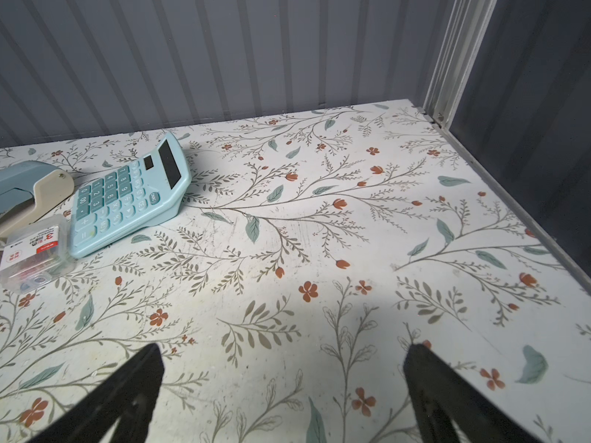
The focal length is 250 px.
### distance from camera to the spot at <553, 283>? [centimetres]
Roughly 20.7 centimetres from the viewpoint.

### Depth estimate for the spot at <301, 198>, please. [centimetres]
Approximately 29.0 centimetres.

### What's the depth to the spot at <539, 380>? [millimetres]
The depth is 166 millimetres.

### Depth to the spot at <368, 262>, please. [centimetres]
The camera is 22.9 centimetres from the spot at <368, 262>.

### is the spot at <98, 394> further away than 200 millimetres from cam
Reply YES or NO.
NO

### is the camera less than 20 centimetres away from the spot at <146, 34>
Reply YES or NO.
NO

